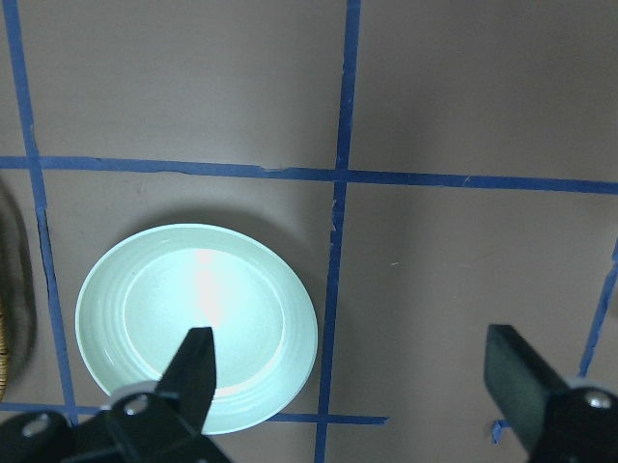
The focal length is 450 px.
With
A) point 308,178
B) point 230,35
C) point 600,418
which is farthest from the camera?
point 308,178

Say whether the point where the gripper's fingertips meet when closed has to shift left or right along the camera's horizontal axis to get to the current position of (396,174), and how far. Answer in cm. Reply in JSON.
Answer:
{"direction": "right", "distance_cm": 5.1}

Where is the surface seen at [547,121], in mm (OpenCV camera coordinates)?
(175, -83, 342)

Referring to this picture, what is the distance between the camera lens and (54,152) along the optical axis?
0.345 m

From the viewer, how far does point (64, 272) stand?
0.377 meters

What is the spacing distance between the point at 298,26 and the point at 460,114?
135 millimetres

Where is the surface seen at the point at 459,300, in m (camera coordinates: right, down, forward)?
(0.123, 0.061, 0.390)

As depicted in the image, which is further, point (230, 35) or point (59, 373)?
point (59, 373)

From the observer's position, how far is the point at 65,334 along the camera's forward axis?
0.397 m

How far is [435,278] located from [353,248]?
76mm

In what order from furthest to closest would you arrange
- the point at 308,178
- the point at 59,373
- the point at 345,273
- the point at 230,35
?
1. the point at 59,373
2. the point at 345,273
3. the point at 308,178
4. the point at 230,35

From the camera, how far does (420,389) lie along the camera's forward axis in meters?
0.420

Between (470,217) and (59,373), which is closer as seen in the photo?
(470,217)

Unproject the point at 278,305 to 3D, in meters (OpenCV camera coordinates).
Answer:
(-0.032, 0.063, 0.381)

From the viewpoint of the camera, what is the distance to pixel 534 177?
35.6 cm

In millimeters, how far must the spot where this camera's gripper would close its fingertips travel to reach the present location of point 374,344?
256

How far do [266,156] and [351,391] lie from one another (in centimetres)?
23.0

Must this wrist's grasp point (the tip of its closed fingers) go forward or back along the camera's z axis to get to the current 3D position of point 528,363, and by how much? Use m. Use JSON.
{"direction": "back", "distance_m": 0.040}

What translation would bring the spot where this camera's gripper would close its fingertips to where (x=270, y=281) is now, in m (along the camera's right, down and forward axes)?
(-0.049, 0.003, 0.212)

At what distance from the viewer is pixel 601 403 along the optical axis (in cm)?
9.8

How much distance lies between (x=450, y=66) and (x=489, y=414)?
12.60 inches

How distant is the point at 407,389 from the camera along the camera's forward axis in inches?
16.52

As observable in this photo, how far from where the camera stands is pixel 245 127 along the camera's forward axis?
1.117 ft

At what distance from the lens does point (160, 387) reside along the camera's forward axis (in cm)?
11.1

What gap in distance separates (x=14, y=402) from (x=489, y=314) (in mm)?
444

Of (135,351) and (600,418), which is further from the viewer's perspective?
(135,351)

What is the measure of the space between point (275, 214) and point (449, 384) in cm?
22.8
